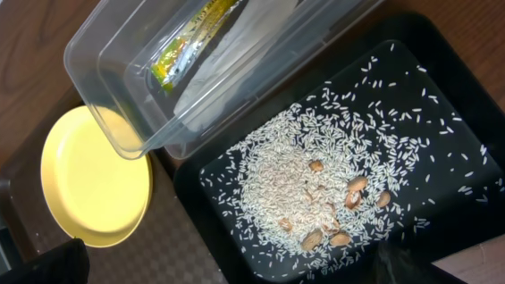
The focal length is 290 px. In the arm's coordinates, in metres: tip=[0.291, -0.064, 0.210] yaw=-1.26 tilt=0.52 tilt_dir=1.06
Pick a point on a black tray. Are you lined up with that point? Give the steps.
Black tray: pixel (453, 233)
Spot straight below the gripper: (304, 182)
Offset right in the picture ≈ 0.128 m
Offset up in the picture ≈ -0.036 m
Picture right, in the arm's axes = (cos(yaw), sin(yaw)) = (cos(-1.26), sin(-1.26)) = (0.306, -0.952)
Picture up, in the arm's axes = (-sin(yaw), cos(yaw)) = (0.952, 0.306)
Move = offset right × picture right + offset up × picture up = 0.128 × (0.306, -0.952) + (-0.036) × (0.952, 0.306) = (0.005, -0.133) m
Goal = tip + move = (0.291, -0.064) + (0.005, -0.133) = (0.296, -0.197) m
Distance to move = √(0.005² + (-0.133)²) = 0.133 m
Lined up (within 0.02 m)? 0.133 ≥ 0.02, so no
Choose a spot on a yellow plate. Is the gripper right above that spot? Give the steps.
Yellow plate: pixel (97, 183)
Spot straight below the gripper: (304, 182)
Offset right in the picture ≈ -0.273 m
Offset up in the picture ≈ -0.017 m
Picture right, in the arm's axes = (cos(yaw), sin(yaw)) = (cos(-1.26), sin(-1.26)) = (0.306, -0.952)
Picture up, in the arm's axes = (-sin(yaw), cos(yaw)) = (0.952, 0.306)
Move = offset right × picture right + offset up × picture up = -0.273 × (0.306, -0.952) + (-0.017) × (0.952, 0.306) = (-0.100, 0.255) m
Goal = tip + move = (0.291, -0.064) + (-0.100, 0.255) = (0.191, 0.191) m
Distance to move = √((-0.100)² + 0.255²) = 0.274 m
Lined up (within 0.02 m)? 0.274 ≥ 0.02, so no
